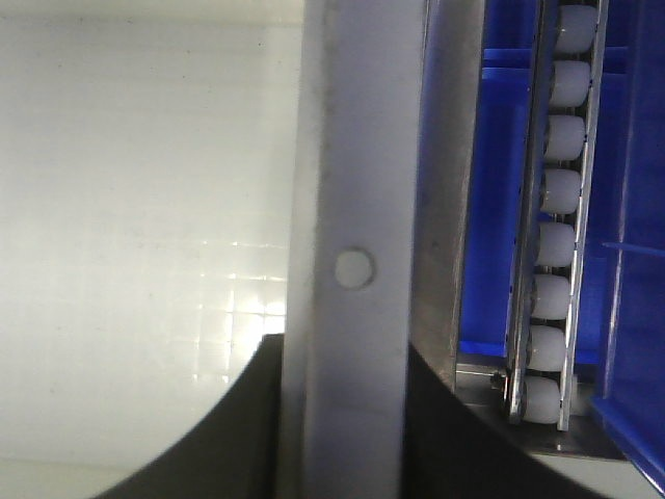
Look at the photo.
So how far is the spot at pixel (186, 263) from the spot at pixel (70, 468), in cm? Just about 13.4 cm.
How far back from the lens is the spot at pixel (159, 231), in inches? Somewhere near 11.8 in.
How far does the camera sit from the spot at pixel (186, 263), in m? Depth: 0.299 m.
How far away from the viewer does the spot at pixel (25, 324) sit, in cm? Looks like 30.1 cm.
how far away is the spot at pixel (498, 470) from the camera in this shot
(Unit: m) 0.069 m.
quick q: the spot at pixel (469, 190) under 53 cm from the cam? yes
